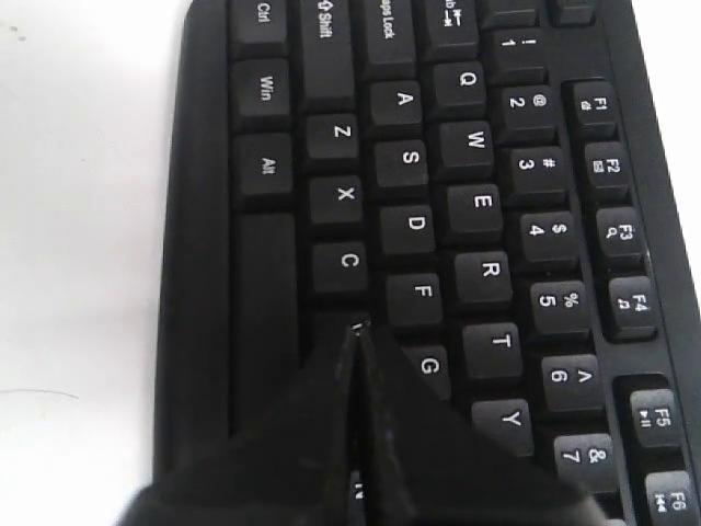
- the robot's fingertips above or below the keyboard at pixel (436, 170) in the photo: below
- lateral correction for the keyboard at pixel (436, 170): right
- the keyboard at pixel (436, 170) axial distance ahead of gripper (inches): 1.9
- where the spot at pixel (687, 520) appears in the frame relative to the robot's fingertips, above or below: below
